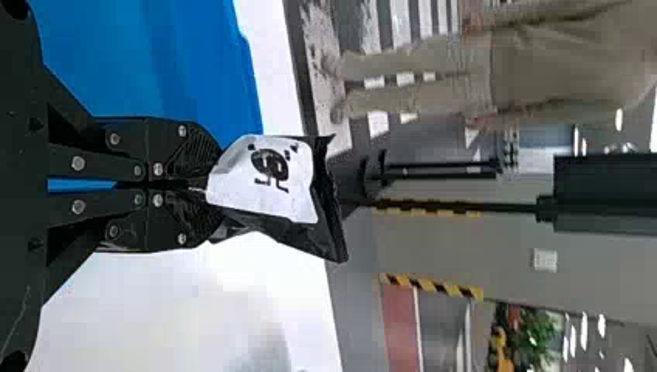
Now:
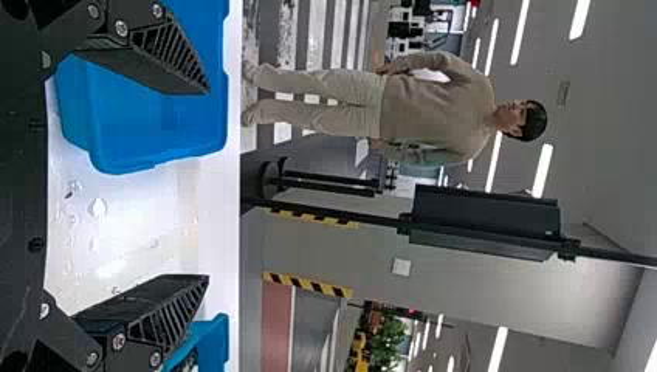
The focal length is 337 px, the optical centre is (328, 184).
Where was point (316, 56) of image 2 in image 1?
[403, 33]
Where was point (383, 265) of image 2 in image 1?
[521, 260]
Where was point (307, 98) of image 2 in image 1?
[400, 79]
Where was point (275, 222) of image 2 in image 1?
[383, 221]
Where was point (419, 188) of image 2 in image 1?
[557, 160]
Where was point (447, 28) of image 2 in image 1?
out of view
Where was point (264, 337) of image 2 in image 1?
[389, 341]
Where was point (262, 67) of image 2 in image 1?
[344, 57]
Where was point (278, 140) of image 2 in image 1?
[375, 133]
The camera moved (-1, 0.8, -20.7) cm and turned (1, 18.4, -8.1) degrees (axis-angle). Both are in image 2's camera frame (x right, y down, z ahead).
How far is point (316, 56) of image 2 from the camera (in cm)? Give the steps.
Same point in image 1: (403, 33)
Lens distortion: small
Corrected for the turn = (403, 33) rotated by (-1, -18.4, 8.1) degrees = (313, 48)
Shift in y = 48 - 56 = -8 px, too small to triangulate
Depth by eye ≈ 352.0 cm
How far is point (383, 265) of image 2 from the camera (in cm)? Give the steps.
Same point in image 1: (521, 260)
Lens distortion: small
Corrected for the turn = (521, 260) rotated by (-1, -18.4, 8.1) degrees = (386, 274)
Shift in y = 274 - 265 = 9 px, too small to triangulate
Depth by eye ≈ 262.2 cm
